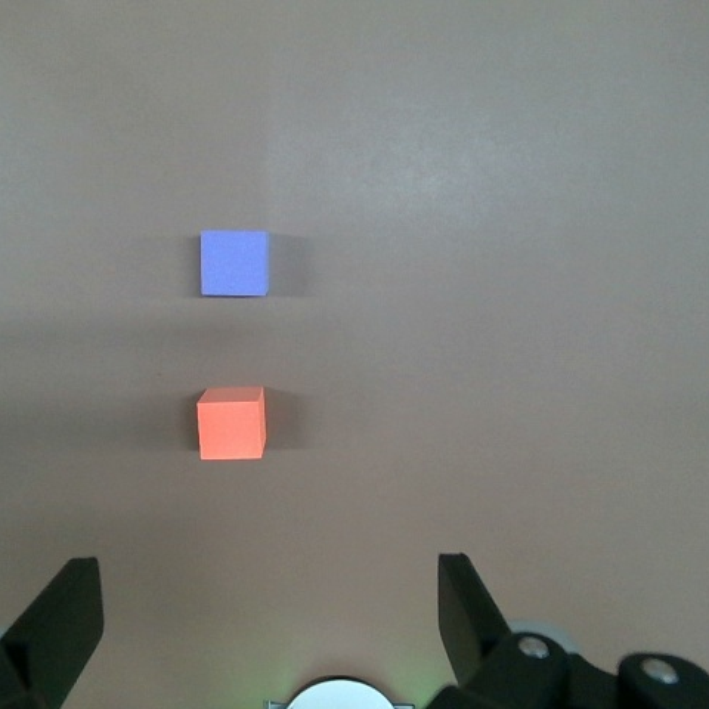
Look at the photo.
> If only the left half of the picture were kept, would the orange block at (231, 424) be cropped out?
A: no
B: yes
A
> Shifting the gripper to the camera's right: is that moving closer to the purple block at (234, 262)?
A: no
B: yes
A
